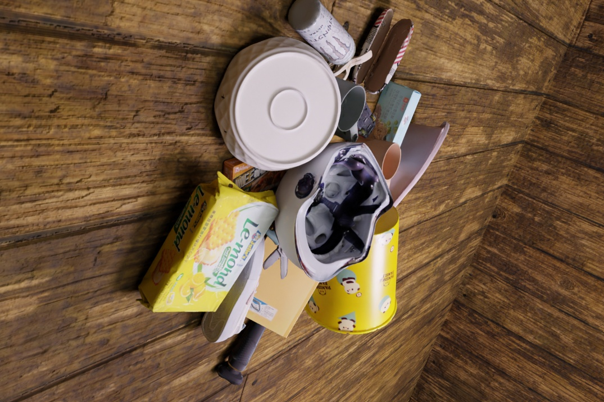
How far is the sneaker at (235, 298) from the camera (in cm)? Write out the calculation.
Edge pixels: (264, 252), (203, 334)
Actual size parallel to the image plane ≈ 19.1 cm
Size in the image = √((264 - 203)² + (334 - 252)²) = 102 px
Focal length ≈ 520 px
Depth = focal length × actual size / size in the image = 520 × 19.1 / 102 = 97.4 cm
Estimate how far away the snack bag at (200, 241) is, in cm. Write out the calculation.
Edge pixels: (230, 180), (152, 311)
Actual size parallel to the image plane ≈ 24.5 cm
Size in the image = √((230 - 152)² + (311 - 180)²) = 152 px
Depth = focal length × actual size / size in the image = 520 × 24.5 / 152 = 83.8 cm
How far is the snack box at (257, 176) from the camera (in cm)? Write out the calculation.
Edge pixels: (222, 170), (278, 184)
Actual size parallel to the image plane ≈ 10.2 cm
Size in the image = √((278 - 222)² + (184 - 170)²) = 58 px
Depth = focal length × actual size / size in the image = 520 × 10.2 / 58 = 91.4 cm
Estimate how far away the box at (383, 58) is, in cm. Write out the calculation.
Edge pixels: (408, 18), (368, 92)
Actual size parallel to the image plane ≈ 16.6 cm
Size in the image = √((408 - 368)² + (92 - 18)²) = 84 px
Depth = focal length × actual size / size in the image = 520 × 16.6 / 84 = 102.8 cm
